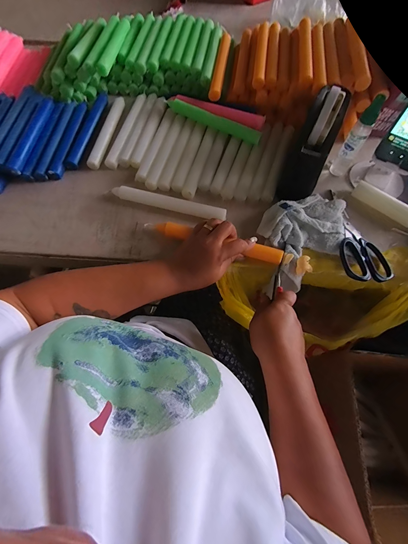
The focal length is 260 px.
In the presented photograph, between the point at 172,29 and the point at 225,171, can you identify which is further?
the point at 172,29

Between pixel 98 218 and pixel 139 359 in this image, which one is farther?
pixel 98 218

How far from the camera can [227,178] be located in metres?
0.455

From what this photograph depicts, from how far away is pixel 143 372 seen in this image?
229 millimetres

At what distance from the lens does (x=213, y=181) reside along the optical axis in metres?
0.451

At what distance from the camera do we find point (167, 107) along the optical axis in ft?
1.751

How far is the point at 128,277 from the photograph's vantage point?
351 mm

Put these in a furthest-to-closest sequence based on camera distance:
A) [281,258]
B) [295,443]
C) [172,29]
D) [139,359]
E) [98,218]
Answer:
[172,29] > [98,218] > [281,258] > [295,443] > [139,359]

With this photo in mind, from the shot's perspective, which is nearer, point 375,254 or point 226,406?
point 226,406

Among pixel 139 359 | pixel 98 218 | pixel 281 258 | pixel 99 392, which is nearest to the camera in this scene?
pixel 99 392

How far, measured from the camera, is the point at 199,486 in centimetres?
16.1

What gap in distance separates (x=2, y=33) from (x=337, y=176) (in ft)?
2.630

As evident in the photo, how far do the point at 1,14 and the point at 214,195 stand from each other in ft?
2.832

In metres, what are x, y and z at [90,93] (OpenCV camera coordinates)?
(-0.247, -0.388, 0.555)

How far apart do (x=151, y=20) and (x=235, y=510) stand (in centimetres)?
87.9

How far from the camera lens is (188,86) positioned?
21.68 inches

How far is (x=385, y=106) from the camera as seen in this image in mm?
468

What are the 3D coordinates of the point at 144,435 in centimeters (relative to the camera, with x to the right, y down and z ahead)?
(-4.3, 11.6, 18.2)

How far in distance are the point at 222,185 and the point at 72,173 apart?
28.2 centimetres

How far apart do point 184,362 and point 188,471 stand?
9.0cm

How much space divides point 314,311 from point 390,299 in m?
0.137

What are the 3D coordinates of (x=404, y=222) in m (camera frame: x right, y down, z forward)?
(0.333, -0.082, 0.424)

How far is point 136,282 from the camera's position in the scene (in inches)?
13.83
